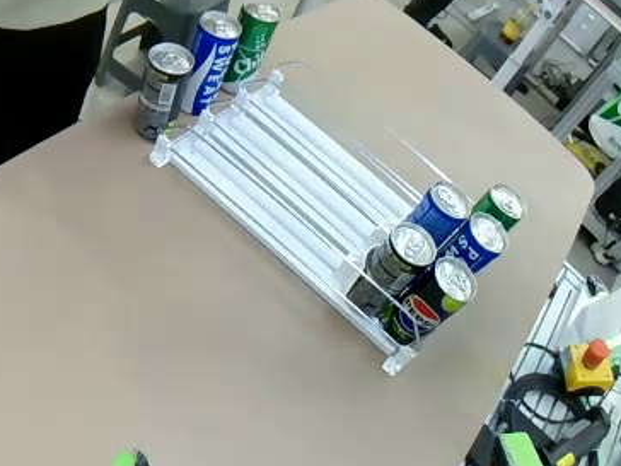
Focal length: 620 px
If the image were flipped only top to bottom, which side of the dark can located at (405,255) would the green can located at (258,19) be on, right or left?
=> left
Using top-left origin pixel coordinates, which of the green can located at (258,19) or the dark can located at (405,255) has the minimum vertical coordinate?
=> the green can
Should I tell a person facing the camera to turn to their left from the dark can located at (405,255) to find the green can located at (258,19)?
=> no
